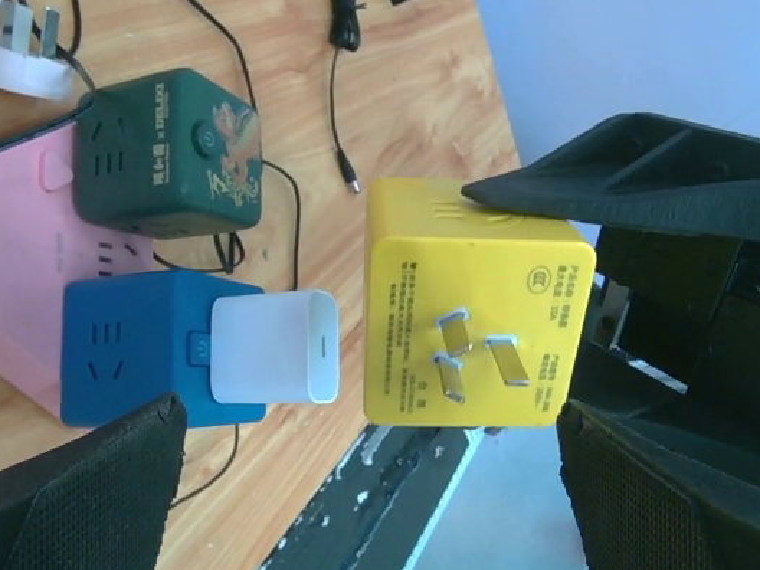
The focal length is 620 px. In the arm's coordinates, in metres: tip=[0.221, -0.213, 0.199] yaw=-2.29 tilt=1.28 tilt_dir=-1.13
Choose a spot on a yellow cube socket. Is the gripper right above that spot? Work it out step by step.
Yellow cube socket: at (478, 274)
Spot straight below the gripper: (6, 405)
Offset right in the picture ≈ 0.021 m
Offset up in the picture ≈ 0.032 m
Picture right, in the arm's axes = (cos(yaw), sin(yaw)) = (cos(-2.29), sin(-2.29)) = (-0.659, -0.752)
Picture up, in the arm's axes = (-sin(yaw), cos(yaw)) = (0.752, -0.659)
Move = offset right × picture right + offset up × picture up = 0.021 × (-0.659, -0.752) + 0.032 × (0.752, -0.659) = (0.010, -0.037) m
Target = tip + move = (0.221, -0.213) + (0.010, -0.037) = (0.231, -0.250) m
Length of the move = √(0.010² + (-0.037)²) = 0.038 m
Lined up (within 0.02 m)? 0.038 ≥ 0.02, so no
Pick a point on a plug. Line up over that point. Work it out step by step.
Plug: at (29, 74)
Spot straight below the gripper: (6, 405)
Offset right in the picture ≈ -0.024 m (measured parallel to the ground, though from here the point appears right of the landing spot)
Offset up in the picture ≈ 0.131 m
Picture right, in the arm's axes = (cos(yaw), sin(yaw)) = (cos(-2.29), sin(-2.29)) = (-0.659, -0.752)
Picture up, in the arm's axes = (-sin(yaw), cos(yaw)) = (0.752, -0.659)
Move = offset right × picture right + offset up × picture up = -0.024 × (-0.659, -0.752) + 0.131 × (0.752, -0.659) = (0.114, -0.068) m
Target = tip + move = (0.221, -0.213) + (0.114, -0.068) = (0.335, -0.281) m
Length of the move = √(0.114² + (-0.068)²) = 0.133 m
Lined up already (within 0.02 m)? 0.133 ≥ 0.02, so no
